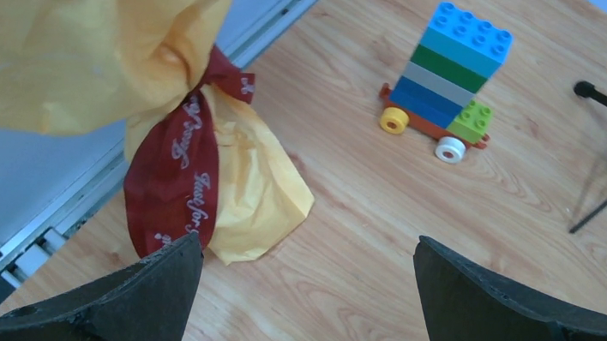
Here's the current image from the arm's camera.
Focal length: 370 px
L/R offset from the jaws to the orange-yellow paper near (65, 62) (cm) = left by 9
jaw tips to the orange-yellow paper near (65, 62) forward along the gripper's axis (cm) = 4
